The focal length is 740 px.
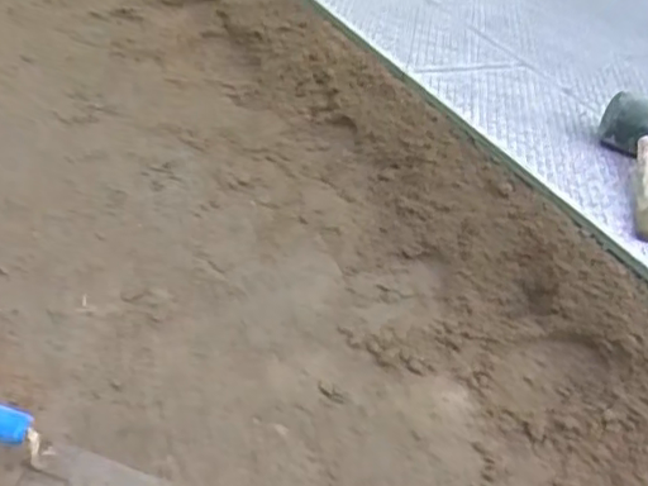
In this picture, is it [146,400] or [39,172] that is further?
[39,172]

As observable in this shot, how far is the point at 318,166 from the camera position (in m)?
1.263

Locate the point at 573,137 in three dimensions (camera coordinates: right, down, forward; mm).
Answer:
(420, -178, 1257)

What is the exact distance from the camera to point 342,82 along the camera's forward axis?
1.371 metres

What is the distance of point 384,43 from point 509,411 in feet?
2.657

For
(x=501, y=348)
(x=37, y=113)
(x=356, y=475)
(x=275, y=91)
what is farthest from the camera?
(x=275, y=91)

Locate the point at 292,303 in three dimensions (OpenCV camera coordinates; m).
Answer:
(-0.043, 0.082, 1.008)

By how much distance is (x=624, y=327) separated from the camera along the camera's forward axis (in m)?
0.939

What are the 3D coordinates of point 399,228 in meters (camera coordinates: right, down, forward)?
(0.117, -0.023, 1.159)

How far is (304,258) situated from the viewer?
109.8 centimetres

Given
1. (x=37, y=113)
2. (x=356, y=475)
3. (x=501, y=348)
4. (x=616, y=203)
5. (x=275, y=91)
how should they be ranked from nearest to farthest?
(x=356, y=475)
(x=501, y=348)
(x=616, y=203)
(x=37, y=113)
(x=275, y=91)

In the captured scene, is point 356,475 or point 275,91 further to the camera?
point 275,91

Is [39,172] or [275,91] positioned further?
[275,91]

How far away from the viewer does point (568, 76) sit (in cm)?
148.1

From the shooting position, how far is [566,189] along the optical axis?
1.111 meters

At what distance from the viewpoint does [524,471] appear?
2.822 ft

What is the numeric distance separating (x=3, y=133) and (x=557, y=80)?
1009mm

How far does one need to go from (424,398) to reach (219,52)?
2.900 feet

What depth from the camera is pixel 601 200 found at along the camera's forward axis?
110.7cm

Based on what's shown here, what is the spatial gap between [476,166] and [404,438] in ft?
1.606

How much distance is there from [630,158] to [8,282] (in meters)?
0.965

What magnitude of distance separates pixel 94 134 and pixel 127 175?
0.370 ft

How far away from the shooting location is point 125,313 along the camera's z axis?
0.943 metres
